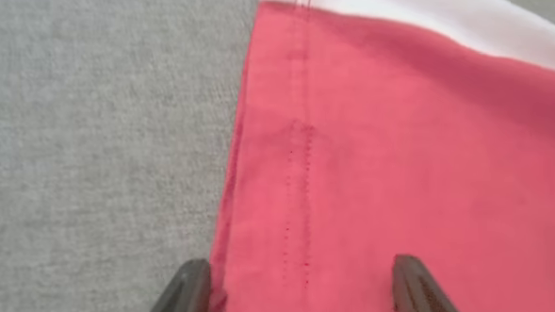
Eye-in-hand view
1. camera to the point at (33, 270) longer than camera to the point at (403, 234)? Write 1 for yes and 0 for no.
0
2. Of the point at (219, 138) and the point at (310, 303), which sits deeper in the scene?
point at (219, 138)
3. Looking at this photo, what's the depth of the point at (471, 0)? I need it in centimetres.
16.7
